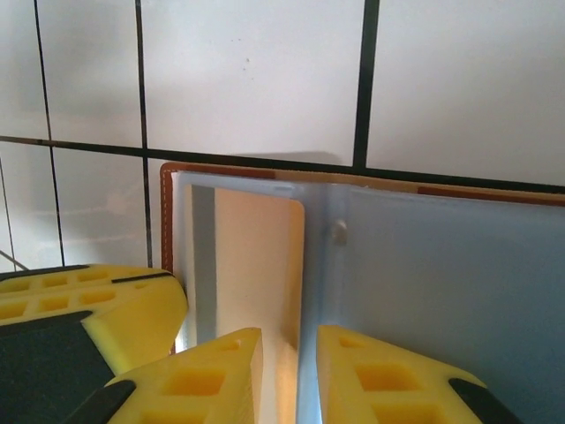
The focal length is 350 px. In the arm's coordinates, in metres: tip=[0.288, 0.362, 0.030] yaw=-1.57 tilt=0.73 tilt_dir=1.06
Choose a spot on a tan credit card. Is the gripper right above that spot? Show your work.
Tan credit card: at (260, 265)
Where the gripper would land: (296, 340)
Gap right in the picture ≈ -0.013 m
Gap up in the picture ≈ 0.019 m
Picture right, in the arm's axes = (cos(yaw), sin(yaw)) = (cos(-1.57), sin(-1.57)) = (0.001, -1.000)
Picture up, in the arm's axes = (-sin(yaw), cos(yaw)) = (1.000, 0.001)
Move = gap right · picture right + gap up · picture up = -0.013 · (0.001, -1.000) + 0.019 · (1.000, 0.001) = (0.019, 0.013) m
Goal = tip + move = (0.288, 0.362) + (0.019, 0.013) = (0.307, 0.375) m
Length of the move = √(0.019² + 0.013²) = 0.023 m
Lined up (within 0.02 m)? 0.023 ≥ 0.02, so no
